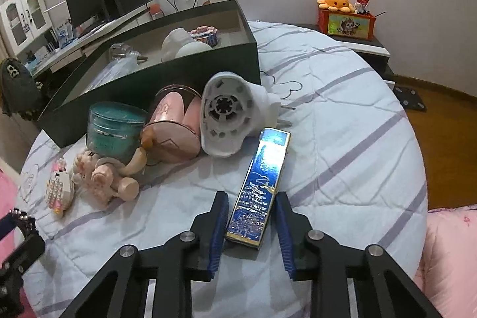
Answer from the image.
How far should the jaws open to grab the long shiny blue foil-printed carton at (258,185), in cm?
about 1.9 cm
